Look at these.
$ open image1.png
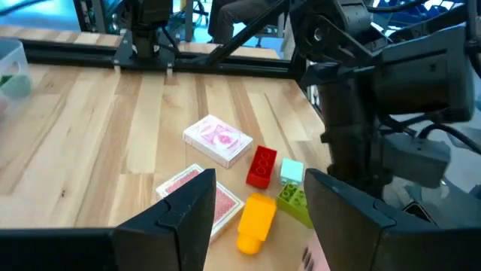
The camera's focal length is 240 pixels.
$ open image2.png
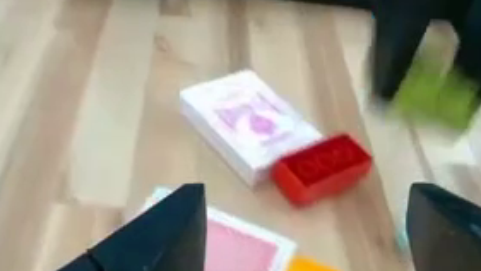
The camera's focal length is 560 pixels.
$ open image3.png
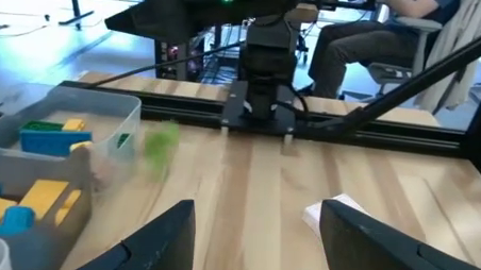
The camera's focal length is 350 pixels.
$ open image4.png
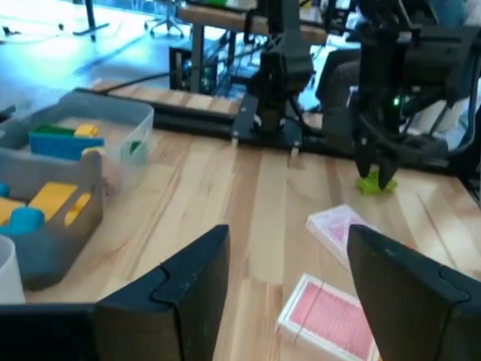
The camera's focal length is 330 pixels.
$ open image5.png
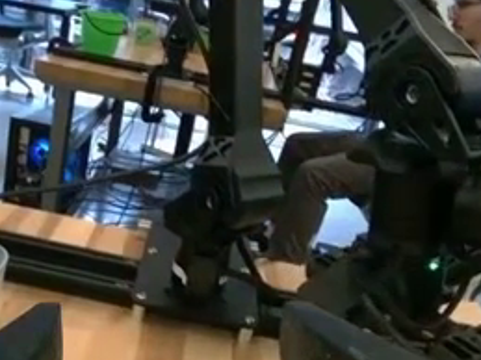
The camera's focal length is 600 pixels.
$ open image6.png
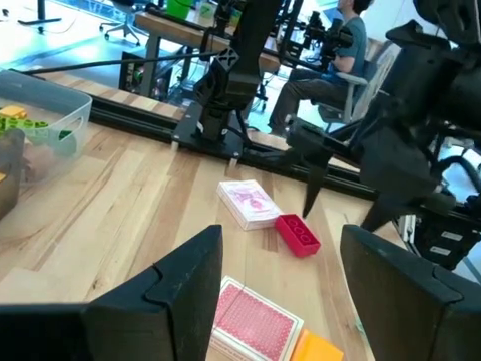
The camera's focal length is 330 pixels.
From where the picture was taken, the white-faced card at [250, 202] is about 18.6 inches away.
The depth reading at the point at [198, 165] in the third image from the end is 20.3 inches.
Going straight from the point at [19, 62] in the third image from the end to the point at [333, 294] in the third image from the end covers 145.8 inches.
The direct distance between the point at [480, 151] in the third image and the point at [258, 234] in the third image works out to 16.3 inches.
